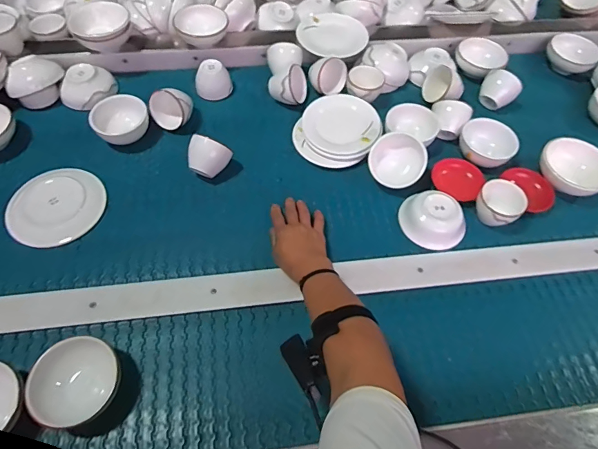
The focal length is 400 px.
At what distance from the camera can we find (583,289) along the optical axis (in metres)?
0.649

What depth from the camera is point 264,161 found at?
2.438ft

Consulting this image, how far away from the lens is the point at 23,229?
0.649 metres

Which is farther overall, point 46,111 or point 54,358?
point 46,111

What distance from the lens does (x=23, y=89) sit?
761 mm

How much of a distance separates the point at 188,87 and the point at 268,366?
23.22 inches

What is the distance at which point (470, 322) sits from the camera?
0.609 metres

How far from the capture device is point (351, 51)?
2.792ft

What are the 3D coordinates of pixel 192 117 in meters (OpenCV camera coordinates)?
(-0.205, -0.205, 0.774)

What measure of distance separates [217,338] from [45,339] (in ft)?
0.786

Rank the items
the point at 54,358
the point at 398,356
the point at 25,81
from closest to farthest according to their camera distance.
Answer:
the point at 54,358, the point at 398,356, the point at 25,81

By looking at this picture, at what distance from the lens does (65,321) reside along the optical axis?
0.583 metres

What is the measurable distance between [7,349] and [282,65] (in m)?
0.660

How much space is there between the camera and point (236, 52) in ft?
2.855

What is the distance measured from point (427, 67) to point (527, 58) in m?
0.262

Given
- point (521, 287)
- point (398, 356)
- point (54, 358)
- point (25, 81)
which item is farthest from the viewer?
point (25, 81)

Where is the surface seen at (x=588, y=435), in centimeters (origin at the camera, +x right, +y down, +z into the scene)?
(35.8, 26.1, 49.9)

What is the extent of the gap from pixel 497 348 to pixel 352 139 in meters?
0.426

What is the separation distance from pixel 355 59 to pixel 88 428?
2.613 feet

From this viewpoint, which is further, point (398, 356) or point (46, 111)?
point (46, 111)

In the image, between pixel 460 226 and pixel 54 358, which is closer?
pixel 54 358

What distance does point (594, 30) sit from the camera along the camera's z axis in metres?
0.974

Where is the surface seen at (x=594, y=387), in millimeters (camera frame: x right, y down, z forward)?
(419, 231, 571)
